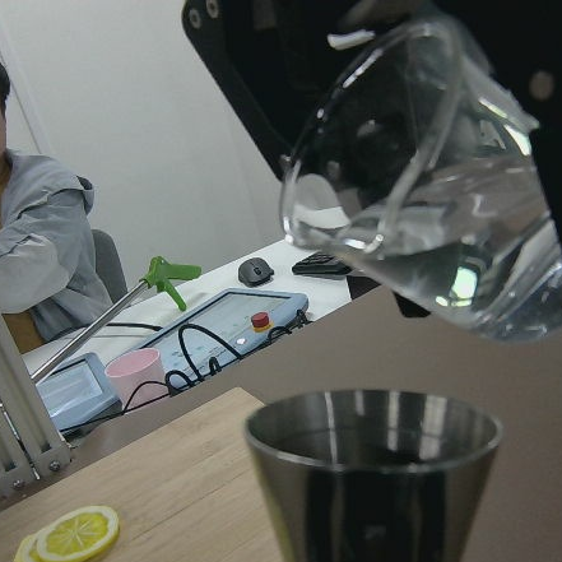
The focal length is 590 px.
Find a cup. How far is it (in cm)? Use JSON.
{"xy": [372, 477], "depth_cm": 9.8}
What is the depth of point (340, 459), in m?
0.13
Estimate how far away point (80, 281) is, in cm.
128.7
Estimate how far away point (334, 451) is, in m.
0.13
